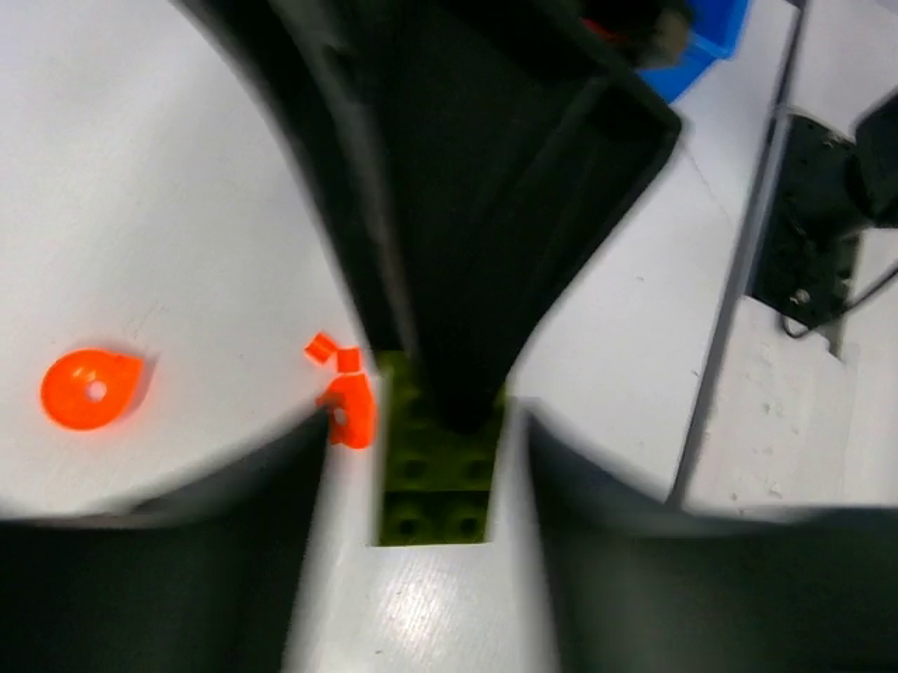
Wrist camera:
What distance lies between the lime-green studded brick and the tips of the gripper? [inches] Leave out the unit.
0.8
